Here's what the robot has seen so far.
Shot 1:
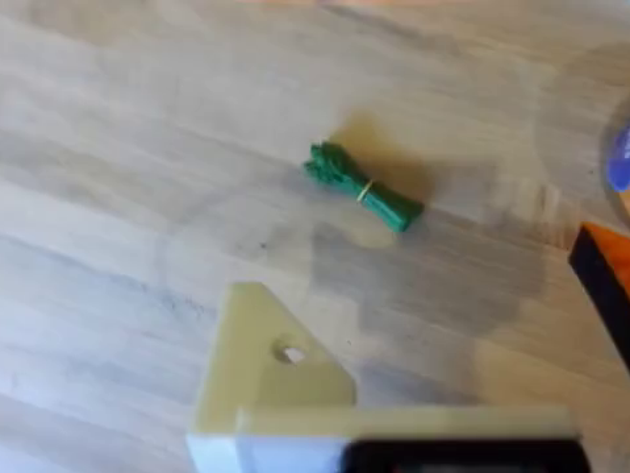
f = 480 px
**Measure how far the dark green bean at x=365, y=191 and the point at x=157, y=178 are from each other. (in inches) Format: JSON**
{"value_in": 7.2}

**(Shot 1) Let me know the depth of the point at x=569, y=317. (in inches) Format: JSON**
{"value_in": 14.8}

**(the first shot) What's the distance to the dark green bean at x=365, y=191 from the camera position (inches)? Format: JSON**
{"value_in": 15.2}

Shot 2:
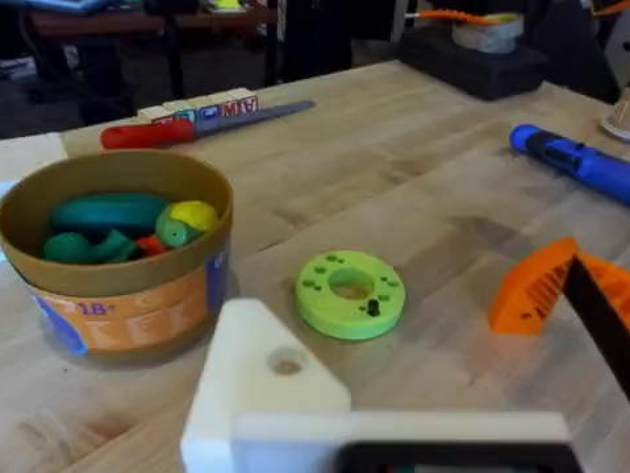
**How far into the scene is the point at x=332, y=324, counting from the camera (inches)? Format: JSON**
{"value_in": 14.0}

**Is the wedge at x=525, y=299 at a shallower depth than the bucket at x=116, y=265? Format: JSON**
{"value": false}

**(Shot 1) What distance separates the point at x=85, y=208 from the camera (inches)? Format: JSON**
{"value_in": 17.1}

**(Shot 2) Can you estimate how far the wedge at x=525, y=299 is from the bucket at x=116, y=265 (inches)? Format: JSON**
{"value_in": 11.2}

